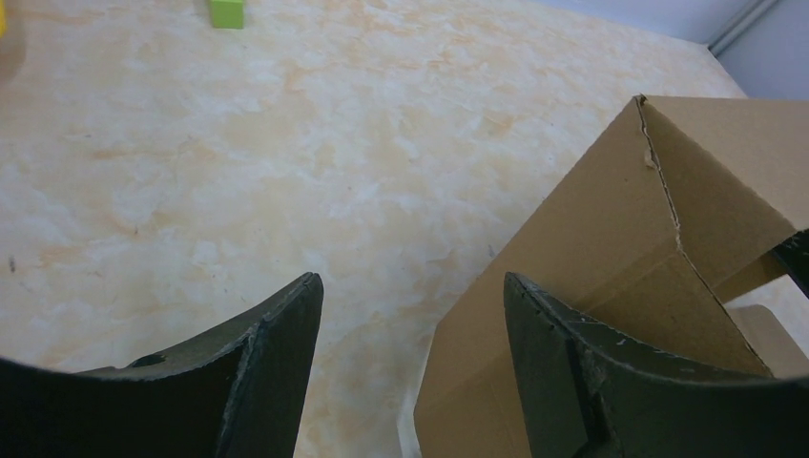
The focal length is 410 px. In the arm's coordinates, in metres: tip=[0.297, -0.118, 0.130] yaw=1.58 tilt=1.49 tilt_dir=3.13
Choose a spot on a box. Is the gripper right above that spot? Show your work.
Box: at (647, 239)
Going straight down, the gripper lands at: (348, 371)
Gap right in the picture: about 0.050 m
Gap up in the picture: about -0.006 m, ignoring height (the point only appears above the landing spot because of the viewpoint)
Picture right, in the arm's axes = (cos(yaw), sin(yaw)) = (cos(1.58), sin(1.58)) = (-0.009, 1.000)
Picture up, in the arm's axes = (-sin(yaw), cos(yaw)) = (-1.000, -0.009)
Move = gap right * picture right + gap up * picture up = 0.050 * (-0.009, 1.000) + (-0.006) * (-1.000, -0.009) = (0.006, 0.050) m
Goal = tip + move = (0.297, -0.118) + (0.006, 0.050) = (0.303, -0.068) m
Length of the move = sqrt(0.006^2 + 0.050^2) = 0.050 m
Lined up (within 0.02 m)? 0.050 >= 0.02, so no
